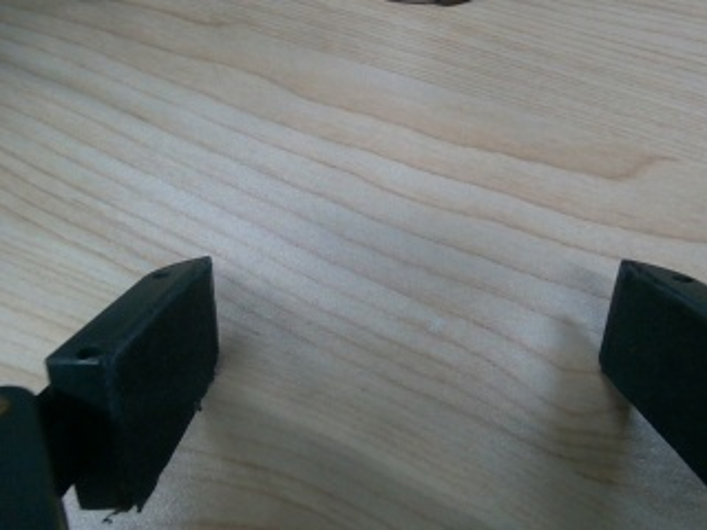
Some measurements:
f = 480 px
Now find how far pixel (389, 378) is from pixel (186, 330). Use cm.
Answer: ~4.3 cm
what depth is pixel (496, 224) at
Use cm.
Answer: ~11.6 cm
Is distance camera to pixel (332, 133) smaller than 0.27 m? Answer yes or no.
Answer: yes
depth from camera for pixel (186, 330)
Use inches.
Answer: ~3.1 in
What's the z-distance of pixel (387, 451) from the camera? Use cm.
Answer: ~9.4 cm
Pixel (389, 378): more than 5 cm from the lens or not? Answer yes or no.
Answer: yes
